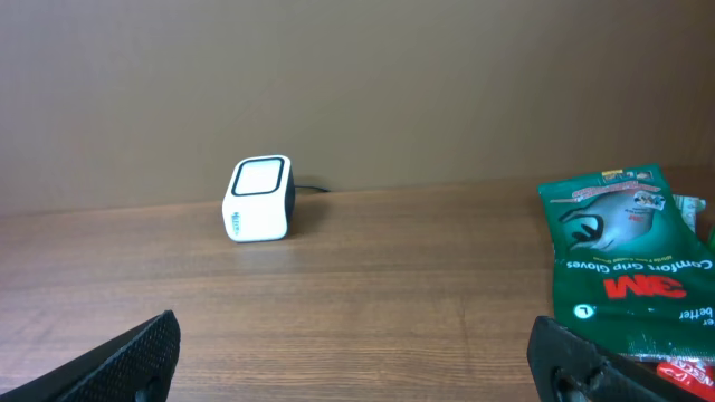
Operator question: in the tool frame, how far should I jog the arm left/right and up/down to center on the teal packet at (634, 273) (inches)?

10.5in to the right, 5.3in down

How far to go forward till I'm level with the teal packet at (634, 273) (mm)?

approximately 213mm

